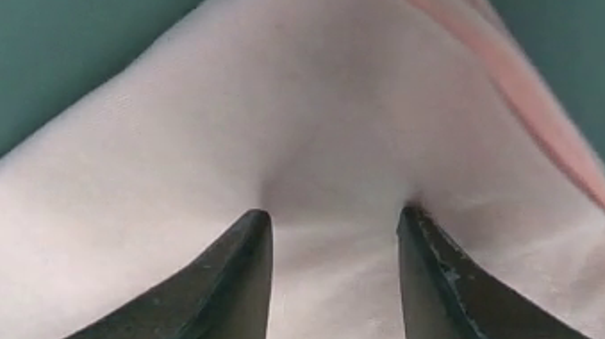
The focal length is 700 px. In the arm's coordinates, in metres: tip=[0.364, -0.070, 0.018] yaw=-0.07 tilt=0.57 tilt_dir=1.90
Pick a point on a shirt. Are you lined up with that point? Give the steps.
Shirt: pixel (316, 54)
Going straight down, the gripper lands at: (336, 222)
Offset right in the picture ≈ -0.004 m
Offset up in the picture ≈ 0.037 m
Picture right, in the arm's axes = (cos(yaw), sin(yaw)) = (cos(-0.07), sin(-0.07)) = (0.998, -0.070)
Picture up, in the arm's axes = (-sin(yaw), cos(yaw)) = (0.070, 0.998)
Move = offset right · picture right + offset up · picture up = -0.004 · (0.998, -0.070) + 0.037 · (0.070, 0.998) = (-0.001, 0.037) m
Target = tip + move = (0.364, -0.070) + (-0.001, 0.037) = (0.363, -0.033) m
Length of the move = √((-0.001)² + 0.037²) = 0.037 m
Lined up (within 0.02 m)? 0.037 ≥ 0.02, so no
